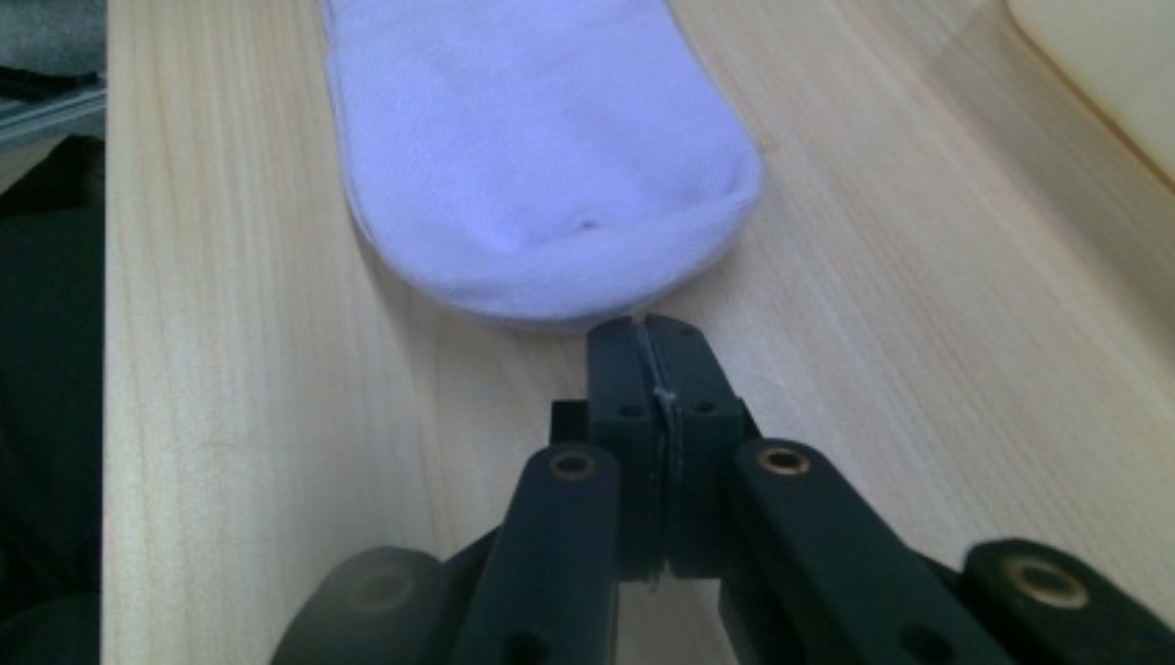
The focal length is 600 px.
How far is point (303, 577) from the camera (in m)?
0.10
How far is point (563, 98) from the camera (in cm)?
13.5
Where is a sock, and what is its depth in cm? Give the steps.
Pixel: (552, 167)
Endpoints: (345, 164), (757, 164)
Size in the image = 757 − 345 = 412 px
Actual size ≈ 8.8 cm
Distance = focal length × actual size ÷ size in the image = 600 × 8.8 ÷ 412 = 12.8 cm
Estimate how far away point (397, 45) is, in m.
0.15
